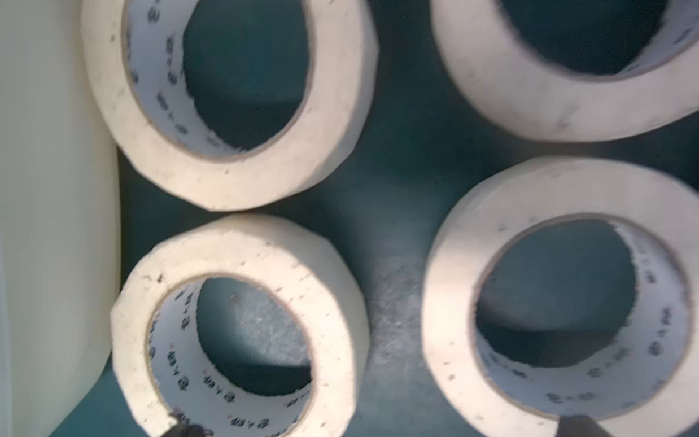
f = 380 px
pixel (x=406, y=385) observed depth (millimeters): 197
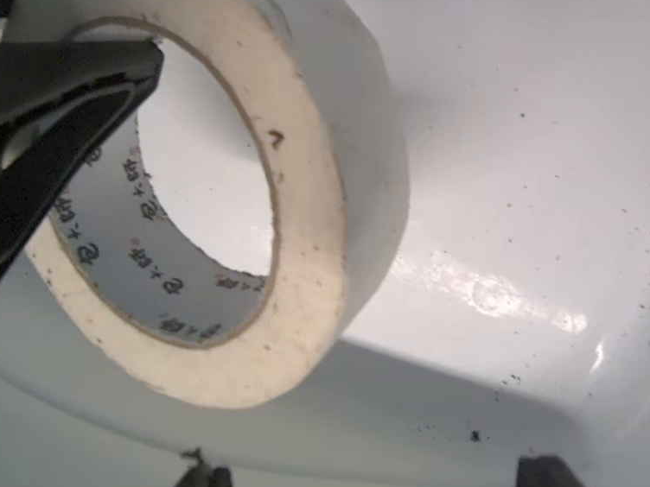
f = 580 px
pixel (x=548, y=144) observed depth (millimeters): 203
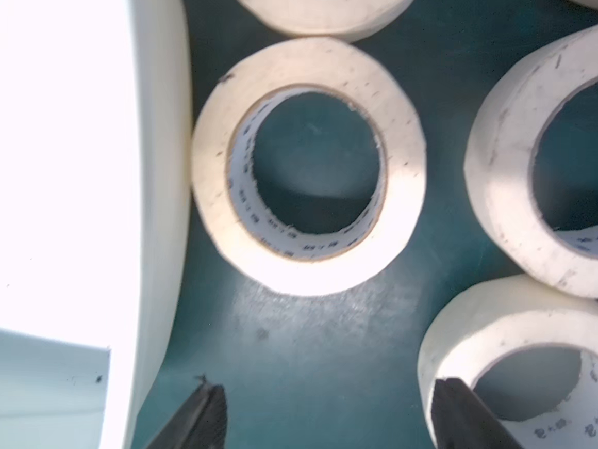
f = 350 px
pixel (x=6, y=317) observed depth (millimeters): 263
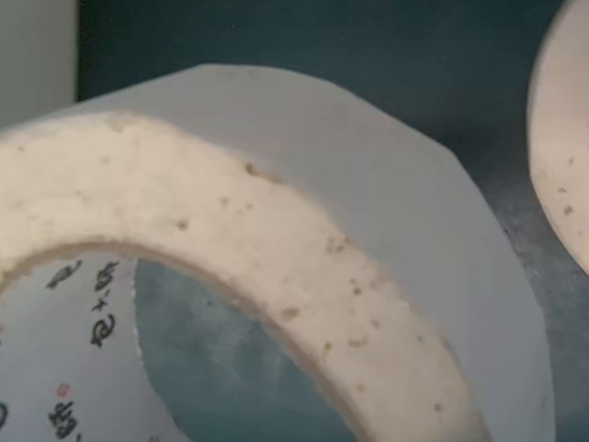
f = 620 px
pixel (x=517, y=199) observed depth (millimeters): 209
